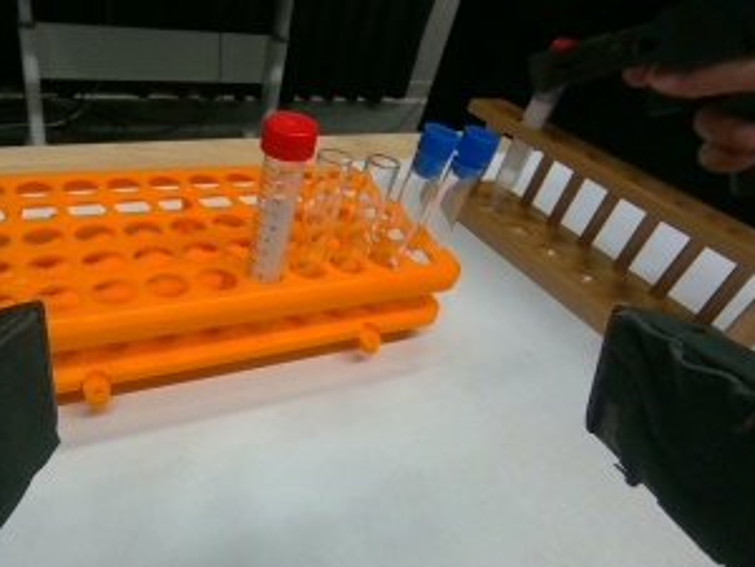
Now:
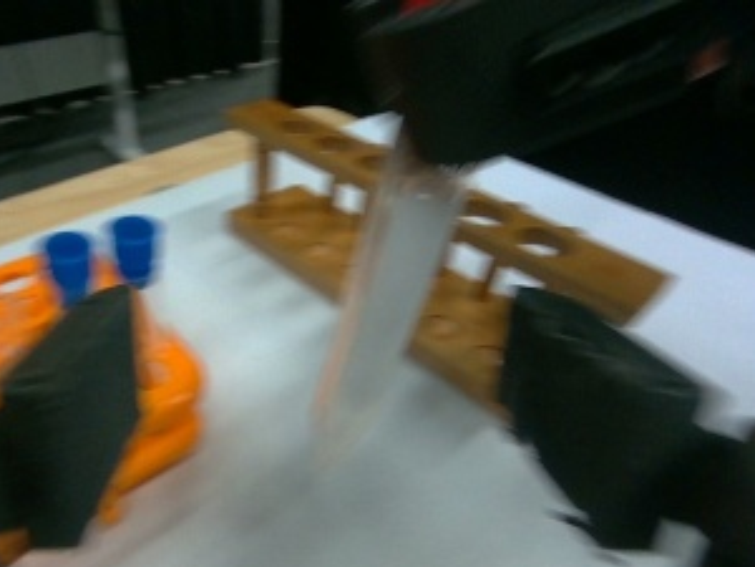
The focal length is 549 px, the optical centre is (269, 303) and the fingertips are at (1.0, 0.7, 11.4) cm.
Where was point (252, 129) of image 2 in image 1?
[487, 116]
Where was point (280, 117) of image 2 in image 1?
[510, 110]
